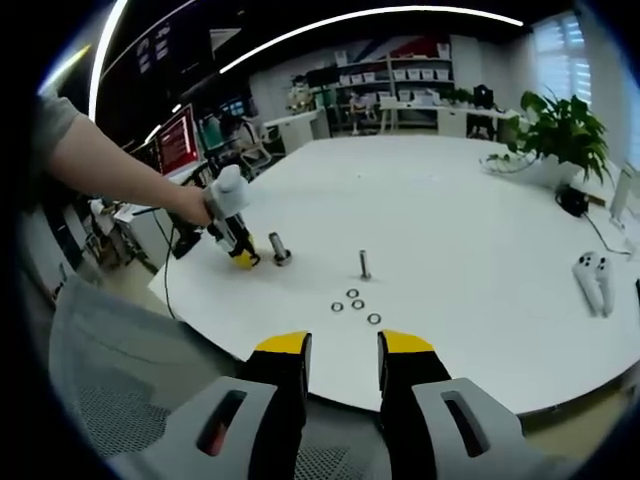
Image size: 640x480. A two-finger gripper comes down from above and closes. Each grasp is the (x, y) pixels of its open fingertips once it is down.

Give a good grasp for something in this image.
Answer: [[265, 253], [291, 243]]

